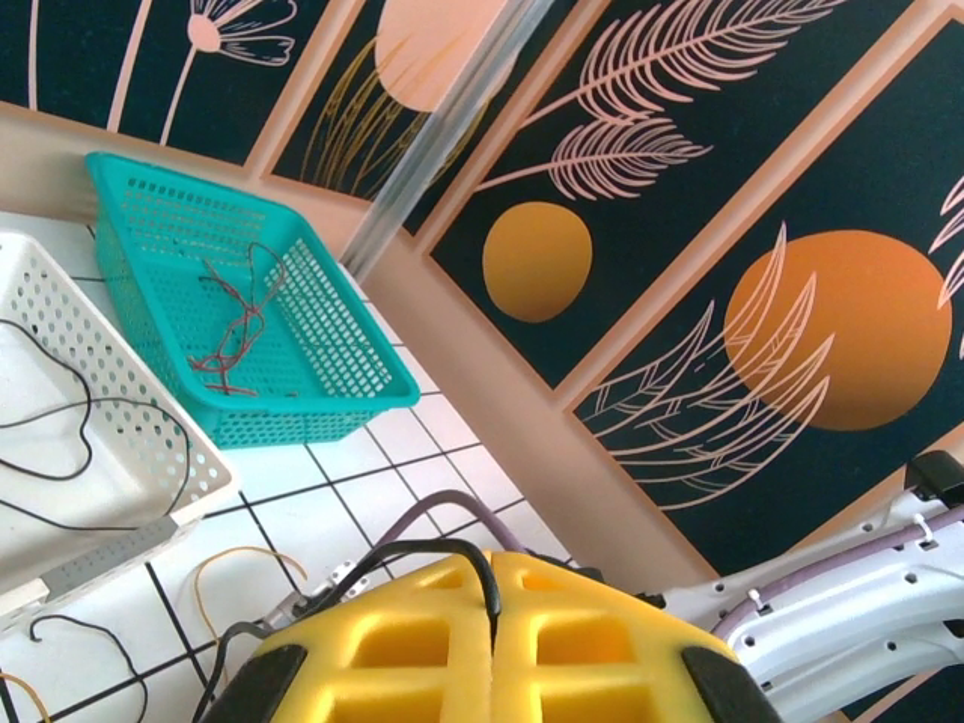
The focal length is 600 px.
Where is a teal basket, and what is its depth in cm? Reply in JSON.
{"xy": [323, 369], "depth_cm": 71.0}
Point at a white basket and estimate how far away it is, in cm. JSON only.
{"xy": [106, 490], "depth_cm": 45.3}
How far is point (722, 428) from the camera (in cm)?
75.2
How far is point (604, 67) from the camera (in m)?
0.807
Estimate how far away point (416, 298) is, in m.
0.993
